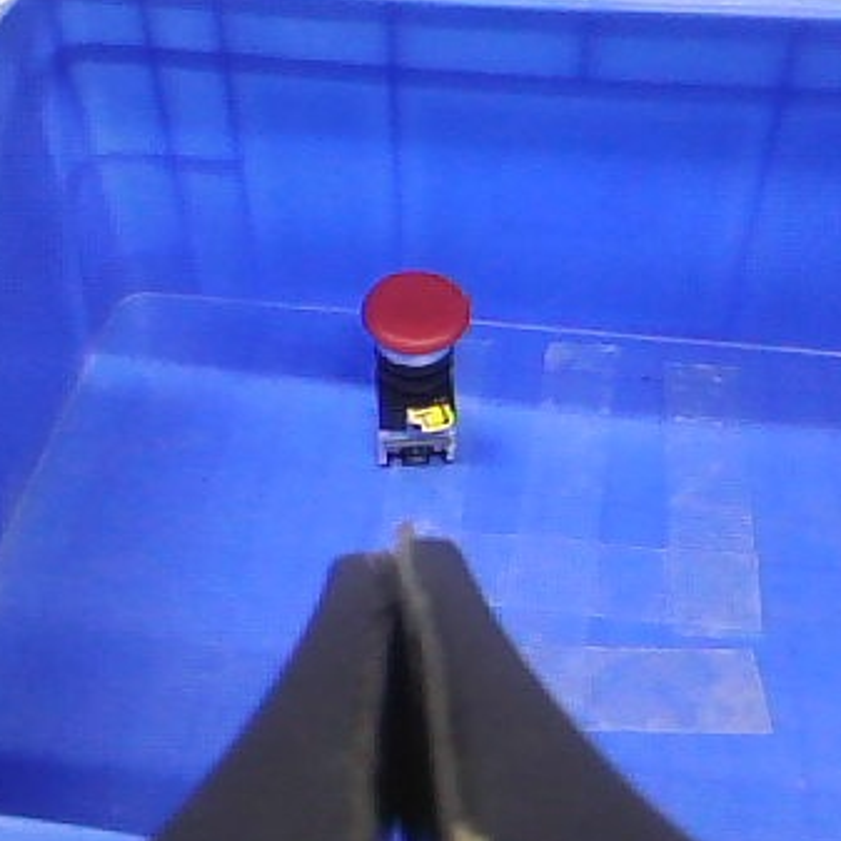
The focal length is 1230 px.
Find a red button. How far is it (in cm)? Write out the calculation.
Position in the image: (418, 310)
Edge pixels: (363, 313), (470, 313)
Size in the image = 470 - 363 = 107 px
Actual size ≈ 3.8 cm
Depth = focal length * actual size / size in the image = 1230 * 3.8 / 107 = 43.7 cm
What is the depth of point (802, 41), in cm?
41.9
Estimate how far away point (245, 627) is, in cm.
43.4
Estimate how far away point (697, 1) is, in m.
0.42
